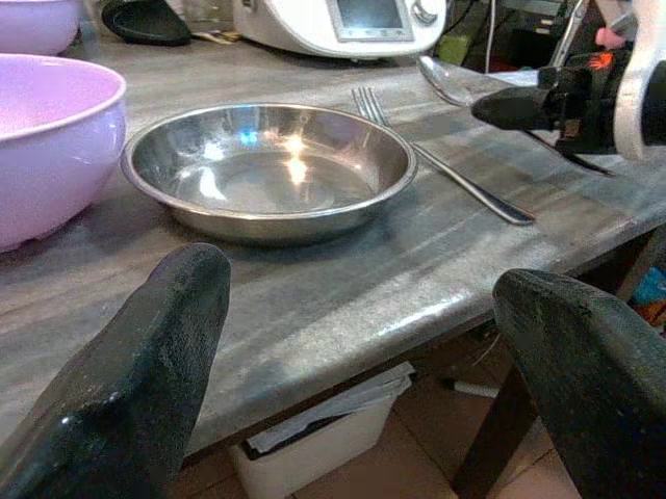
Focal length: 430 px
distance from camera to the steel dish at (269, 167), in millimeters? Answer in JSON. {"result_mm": 264}
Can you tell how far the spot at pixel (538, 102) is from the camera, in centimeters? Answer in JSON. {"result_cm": 25.7}
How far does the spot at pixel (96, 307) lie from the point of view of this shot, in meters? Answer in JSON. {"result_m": 0.165}
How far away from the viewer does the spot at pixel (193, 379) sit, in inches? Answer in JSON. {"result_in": 3.1}
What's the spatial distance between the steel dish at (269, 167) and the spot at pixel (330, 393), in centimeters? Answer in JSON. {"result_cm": 15.2}
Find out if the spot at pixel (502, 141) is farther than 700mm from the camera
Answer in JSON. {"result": false}
